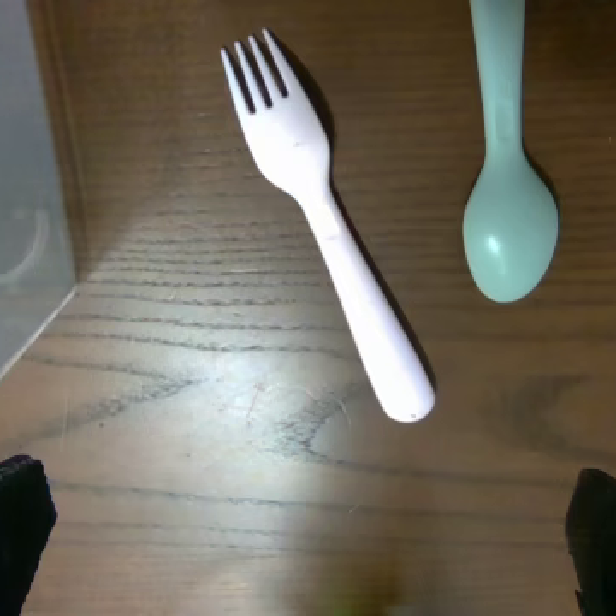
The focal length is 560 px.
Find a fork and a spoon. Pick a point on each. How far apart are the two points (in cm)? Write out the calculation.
Fork: at (281, 127), depth ≈ 18.4 cm
Spoon: at (509, 223), depth ≈ 19.5 cm
Difference in the image plane ≈ 8.5 cm
Depth difference = 19.5 − 18.4 = 1.1 cm
Straight-line distance = √(difference in the image plane² + depth difference²) = √(8.5² + 1.1²) = 8.6 cm
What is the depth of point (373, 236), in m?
0.208
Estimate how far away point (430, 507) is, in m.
0.254
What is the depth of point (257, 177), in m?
0.201
